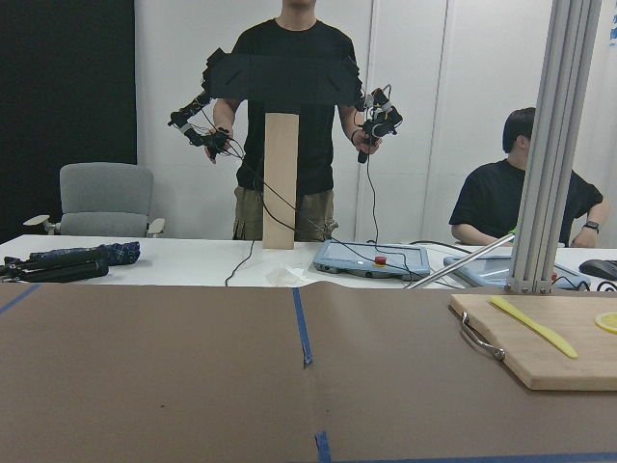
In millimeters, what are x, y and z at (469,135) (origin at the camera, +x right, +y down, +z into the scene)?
(957, -589, 2682)

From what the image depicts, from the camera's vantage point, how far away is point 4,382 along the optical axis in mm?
442

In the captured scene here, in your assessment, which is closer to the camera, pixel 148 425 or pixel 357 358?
pixel 148 425

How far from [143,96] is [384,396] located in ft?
7.894

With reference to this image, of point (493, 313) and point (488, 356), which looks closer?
point (488, 356)

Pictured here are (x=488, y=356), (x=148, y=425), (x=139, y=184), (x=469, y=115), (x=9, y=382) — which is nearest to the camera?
(x=148, y=425)

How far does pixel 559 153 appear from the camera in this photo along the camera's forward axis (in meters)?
0.697

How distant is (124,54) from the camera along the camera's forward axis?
2298 mm

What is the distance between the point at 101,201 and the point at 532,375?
7.262 feet

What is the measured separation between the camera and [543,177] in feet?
2.310

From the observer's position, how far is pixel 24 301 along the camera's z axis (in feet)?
2.075

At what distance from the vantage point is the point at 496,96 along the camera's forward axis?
2.648 meters

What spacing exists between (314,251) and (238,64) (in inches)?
22.41

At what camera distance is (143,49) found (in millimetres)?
2393

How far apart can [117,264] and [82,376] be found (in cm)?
70.5

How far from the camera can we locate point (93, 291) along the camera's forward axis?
2.236 ft

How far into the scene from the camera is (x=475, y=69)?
8.500ft

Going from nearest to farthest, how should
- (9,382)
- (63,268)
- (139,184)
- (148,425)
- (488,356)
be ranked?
(148,425) → (9,382) → (488,356) → (63,268) → (139,184)

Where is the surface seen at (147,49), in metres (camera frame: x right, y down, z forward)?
(-0.867, -0.987, 2.397)

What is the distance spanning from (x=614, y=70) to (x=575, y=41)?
2.188 metres

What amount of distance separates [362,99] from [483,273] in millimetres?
598

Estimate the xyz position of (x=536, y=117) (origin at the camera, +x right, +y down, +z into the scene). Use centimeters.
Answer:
(35.7, -18.3, 70.2)

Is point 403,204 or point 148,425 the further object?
point 403,204
